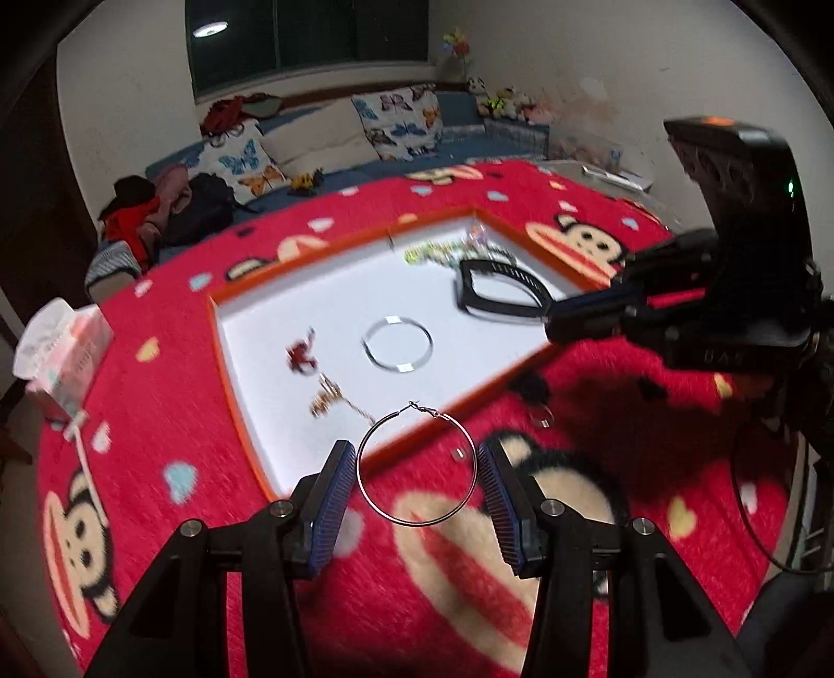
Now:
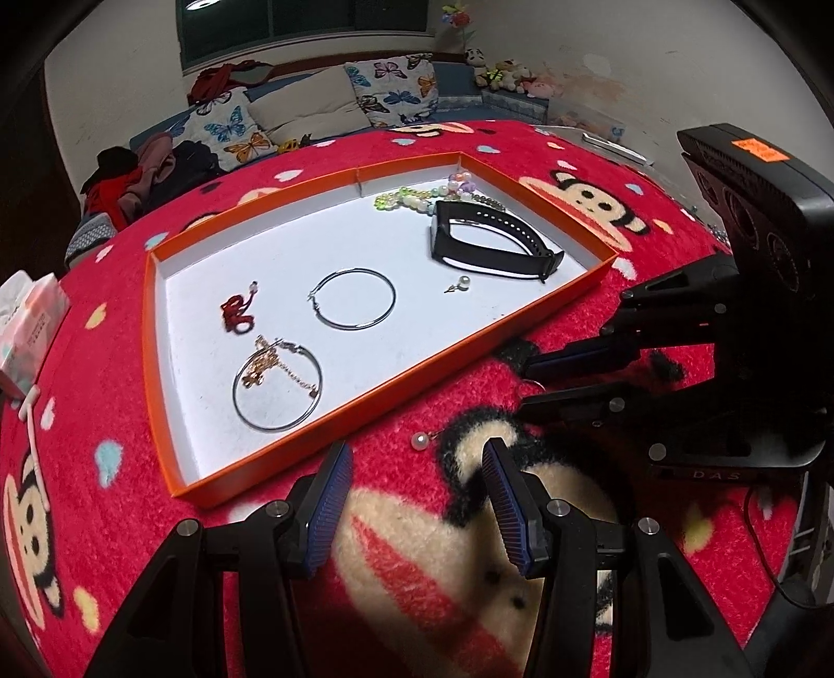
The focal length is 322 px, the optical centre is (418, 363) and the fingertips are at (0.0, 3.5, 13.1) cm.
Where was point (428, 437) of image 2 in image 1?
[465, 452]
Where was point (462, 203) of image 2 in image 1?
[480, 259]
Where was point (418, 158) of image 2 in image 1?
[439, 215]
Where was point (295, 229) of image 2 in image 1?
[339, 281]
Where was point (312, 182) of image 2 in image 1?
[350, 238]
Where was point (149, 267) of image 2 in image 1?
[210, 310]
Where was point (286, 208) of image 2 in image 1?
[329, 262]
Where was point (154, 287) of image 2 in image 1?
[217, 327]
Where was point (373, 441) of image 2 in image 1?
[423, 455]
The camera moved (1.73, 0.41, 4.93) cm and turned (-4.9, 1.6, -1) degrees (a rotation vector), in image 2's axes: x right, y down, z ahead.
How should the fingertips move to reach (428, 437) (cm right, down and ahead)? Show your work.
Match in image 1: (465, 452)
Lens distortion: small
Without the rotation = (465, 452) rotated by (4.9, -1.6, 1) degrees = (454, 423)
Disparity in x = 454 - 428 = 26 px
Pixels from centre = 454 - 418 = 36 px
Depth = (focal length * move right - pixels from centre * move ahead) / disparity = (322 * 1.73 - 36 * 4.93) / 26 = (557.06 - 177.48) / 26 = 379.58 / 26 = 14.6 cm
Right of the camera ~ 0.5 cm
Down from the camera ~ 3.5 cm
From the fingertips = (right, down, depth) - fingertips = (0.5, 3.5, 14.6) - (0.0, 3.5, 13.1) = (0.5, 0.0, 1.5) cm
Between the fingers? maybe
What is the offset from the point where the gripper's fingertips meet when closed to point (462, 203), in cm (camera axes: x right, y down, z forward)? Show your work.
Match in image 1: (480, 259)
Lens distortion: too large to triangulate
Depth by eye ~ 22.4 cm
Right of the camera ~ 3.4 cm
Down from the camera ~ -12.3 cm
From the fingertips = (right, down, depth) - fingertips = (3.4, -12.3, 22.4) - (0.0, 3.5, 13.1) = (3.4, -15.8, 9.3) cm
Between the fingers? no
